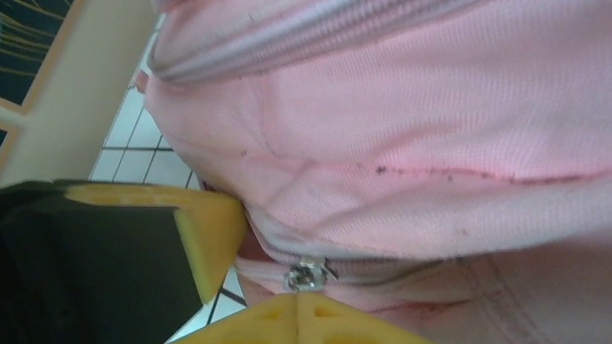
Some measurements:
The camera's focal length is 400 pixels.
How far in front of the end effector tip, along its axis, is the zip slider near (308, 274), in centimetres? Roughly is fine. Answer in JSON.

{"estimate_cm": 3}

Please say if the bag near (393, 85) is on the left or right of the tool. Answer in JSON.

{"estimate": "right"}

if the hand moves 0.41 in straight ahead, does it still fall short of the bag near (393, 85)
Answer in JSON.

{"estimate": true}

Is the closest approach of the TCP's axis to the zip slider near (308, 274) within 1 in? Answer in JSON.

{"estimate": true}

